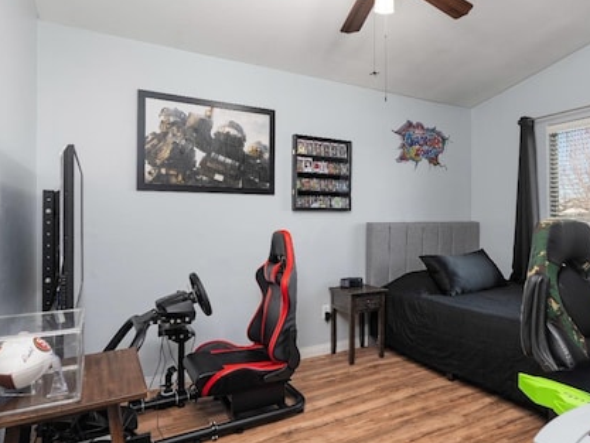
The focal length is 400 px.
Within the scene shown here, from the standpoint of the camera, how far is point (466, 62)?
3371mm

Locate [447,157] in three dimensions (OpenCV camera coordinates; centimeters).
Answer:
(170, -71, 421)

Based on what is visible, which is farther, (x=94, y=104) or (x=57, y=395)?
(x=94, y=104)

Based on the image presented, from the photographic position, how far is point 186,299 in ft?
8.10

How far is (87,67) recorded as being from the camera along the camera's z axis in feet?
9.49

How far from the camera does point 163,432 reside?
2456 mm

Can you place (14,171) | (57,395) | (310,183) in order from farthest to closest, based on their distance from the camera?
1. (310,183)
2. (14,171)
3. (57,395)

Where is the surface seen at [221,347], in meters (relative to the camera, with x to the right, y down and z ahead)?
(-0.46, 0.84, 2.78)

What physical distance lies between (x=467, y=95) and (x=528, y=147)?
0.87m

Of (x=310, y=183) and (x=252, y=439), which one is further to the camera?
(x=310, y=183)

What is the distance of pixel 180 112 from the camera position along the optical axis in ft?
10.2

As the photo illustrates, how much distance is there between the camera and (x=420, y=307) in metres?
3.22

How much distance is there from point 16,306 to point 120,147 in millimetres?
1216

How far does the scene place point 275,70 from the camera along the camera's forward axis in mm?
3406

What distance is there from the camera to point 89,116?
9.54 feet

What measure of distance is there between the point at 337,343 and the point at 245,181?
1669mm

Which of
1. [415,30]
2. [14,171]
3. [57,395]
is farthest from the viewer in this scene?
[415,30]

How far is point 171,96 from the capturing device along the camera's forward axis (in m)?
3.07

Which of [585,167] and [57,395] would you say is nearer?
[57,395]

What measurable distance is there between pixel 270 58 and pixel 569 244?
2611mm

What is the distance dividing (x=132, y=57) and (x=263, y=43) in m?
0.91

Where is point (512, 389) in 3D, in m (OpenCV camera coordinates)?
(1.40, 1.09, 2.40)

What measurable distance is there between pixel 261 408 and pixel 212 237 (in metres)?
1.30
